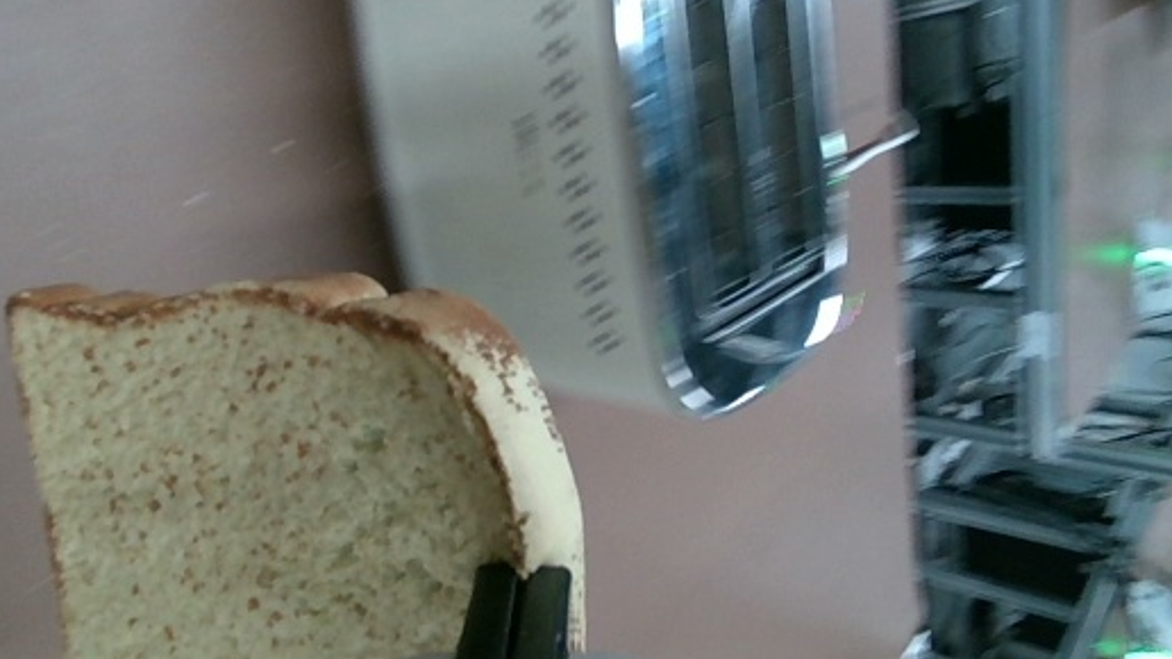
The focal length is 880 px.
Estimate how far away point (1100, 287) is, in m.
1.673
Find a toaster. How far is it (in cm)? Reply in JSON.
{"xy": [591, 10], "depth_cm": 31.6}
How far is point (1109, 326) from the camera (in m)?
1.757
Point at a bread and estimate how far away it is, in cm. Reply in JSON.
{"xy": [285, 469], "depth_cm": 17.5}
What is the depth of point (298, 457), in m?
0.172
